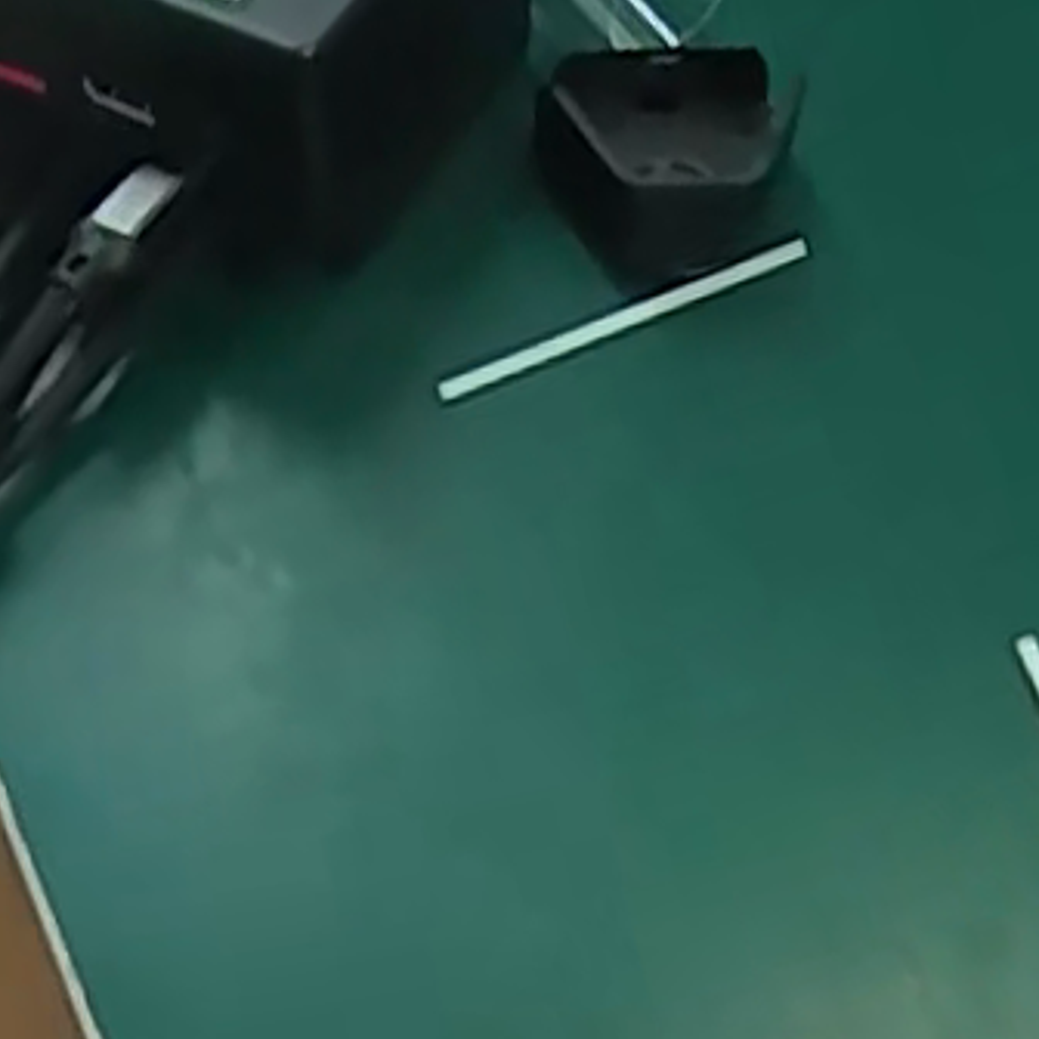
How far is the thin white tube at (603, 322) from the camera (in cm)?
28.2
